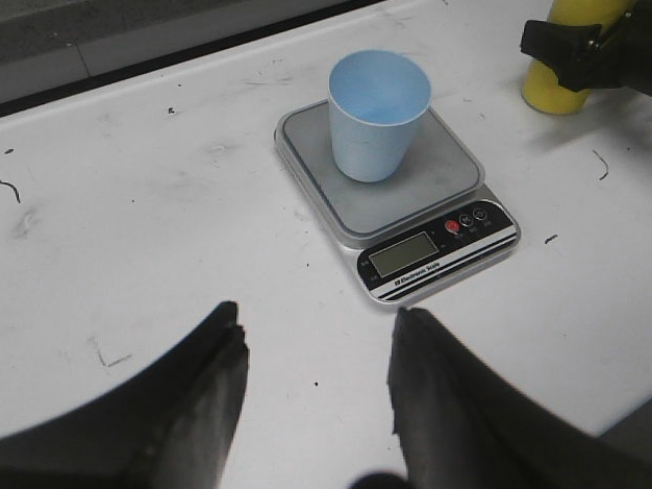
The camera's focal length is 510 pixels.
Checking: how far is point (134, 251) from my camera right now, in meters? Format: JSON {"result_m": 0.421}
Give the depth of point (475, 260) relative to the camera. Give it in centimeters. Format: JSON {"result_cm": 41.0}
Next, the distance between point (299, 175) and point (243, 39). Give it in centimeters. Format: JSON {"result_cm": 22.0}
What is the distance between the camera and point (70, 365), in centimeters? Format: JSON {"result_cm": 37.3}
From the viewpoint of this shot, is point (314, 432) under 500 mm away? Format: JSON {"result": true}
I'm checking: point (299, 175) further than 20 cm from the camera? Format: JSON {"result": true}
